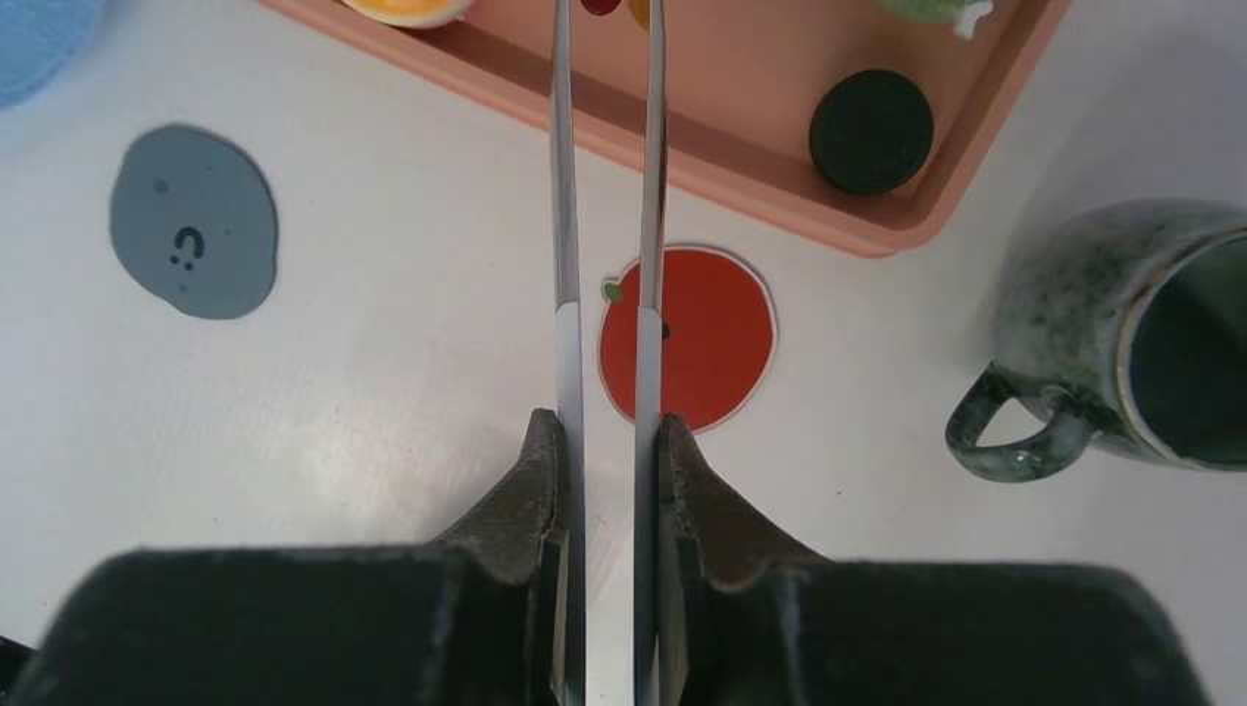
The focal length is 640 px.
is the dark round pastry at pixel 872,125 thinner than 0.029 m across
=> no
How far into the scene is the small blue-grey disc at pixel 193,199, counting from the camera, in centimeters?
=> 29.5 cm
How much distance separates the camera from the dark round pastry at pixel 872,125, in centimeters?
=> 24.4 cm
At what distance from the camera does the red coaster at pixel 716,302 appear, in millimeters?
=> 288 mm
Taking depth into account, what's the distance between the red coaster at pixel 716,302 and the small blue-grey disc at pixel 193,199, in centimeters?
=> 25.0 cm
